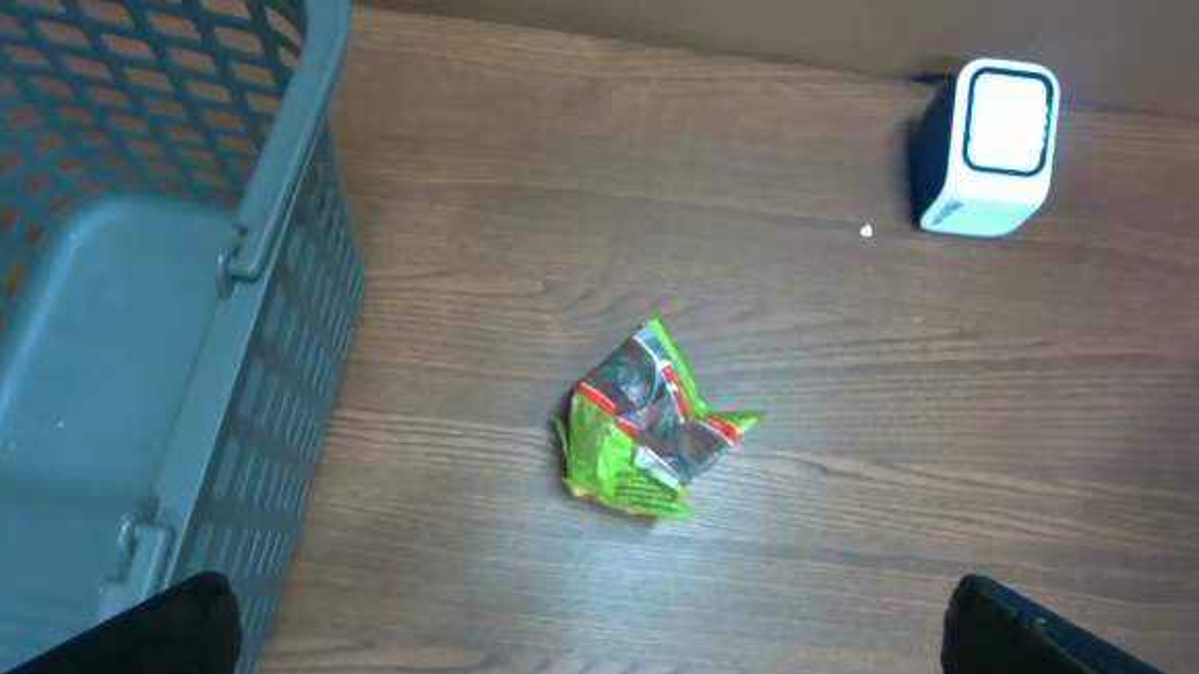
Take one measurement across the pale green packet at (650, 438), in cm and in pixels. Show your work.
Actual size ~ 10.8 cm
Edge pixels: (583, 379), (693, 476)
Size in the image = sqrt((693 - 583)**2 + (476 - 379)**2) = 147 px
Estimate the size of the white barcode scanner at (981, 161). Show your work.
Actual size ~ 14.1 cm
Edge pixels: (974, 234), (992, 59)
Size in the image = sqrt((992 - 974)**2 + (234 - 59)**2) = 176 px
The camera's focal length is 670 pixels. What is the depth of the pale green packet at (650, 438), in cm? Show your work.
Depth = focal length * actual size / size in the image = 670 * 10.8 / 147 = 49.2 cm
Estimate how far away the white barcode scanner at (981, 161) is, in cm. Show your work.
Depth = focal length * actual size / size in the image = 670 * 14.1 / 176 = 53.7 cm
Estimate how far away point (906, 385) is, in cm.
55.6
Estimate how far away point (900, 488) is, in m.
0.530
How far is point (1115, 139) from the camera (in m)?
0.647
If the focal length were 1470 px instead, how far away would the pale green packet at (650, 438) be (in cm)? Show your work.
Depth = focal length * actual size / size in the image = 1470 * 10.8 / 147 = 108.0 cm
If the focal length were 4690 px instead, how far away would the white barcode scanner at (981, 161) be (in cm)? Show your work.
Depth = focal length * actual size / size in the image = 4690 * 14.1 / 176 = 375.7 cm
